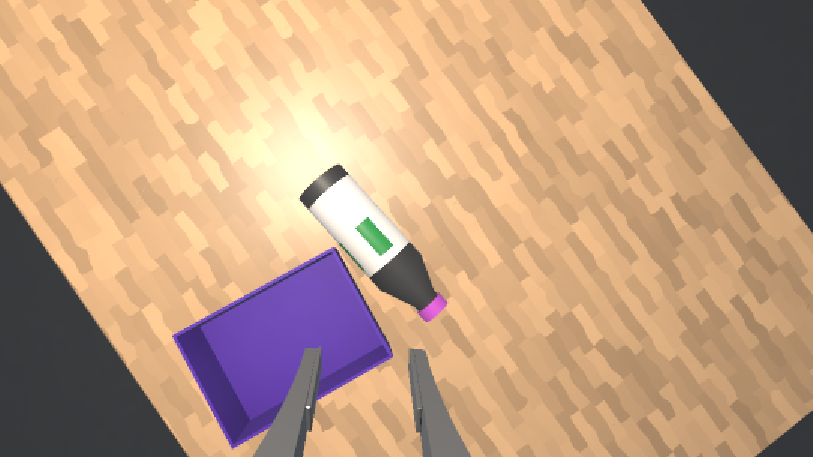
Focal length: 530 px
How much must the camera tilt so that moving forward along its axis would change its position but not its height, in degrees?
84°
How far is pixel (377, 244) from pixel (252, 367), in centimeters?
19 cm
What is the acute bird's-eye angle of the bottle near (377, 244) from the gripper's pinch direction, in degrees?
47°
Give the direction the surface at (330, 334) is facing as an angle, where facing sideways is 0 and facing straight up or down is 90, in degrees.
90°
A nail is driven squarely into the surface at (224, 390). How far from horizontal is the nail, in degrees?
1°
